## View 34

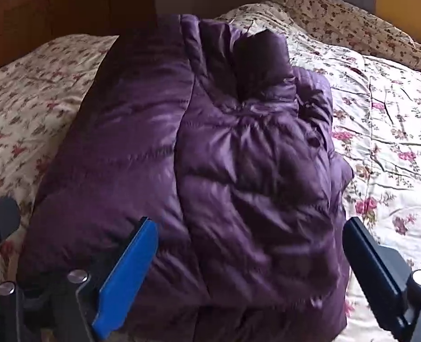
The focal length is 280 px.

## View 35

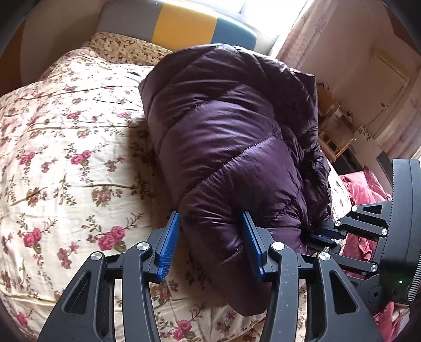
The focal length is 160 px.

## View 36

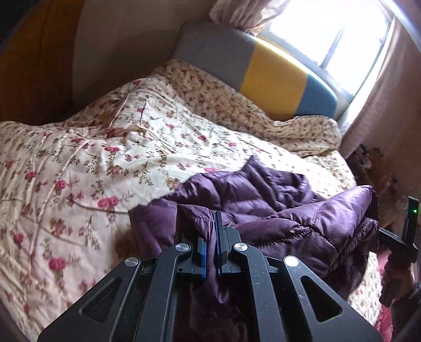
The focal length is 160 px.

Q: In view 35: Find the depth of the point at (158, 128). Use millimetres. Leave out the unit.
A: 161
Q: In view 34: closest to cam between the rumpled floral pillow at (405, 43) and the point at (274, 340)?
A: point at (274, 340)
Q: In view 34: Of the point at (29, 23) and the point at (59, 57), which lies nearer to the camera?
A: point at (59, 57)
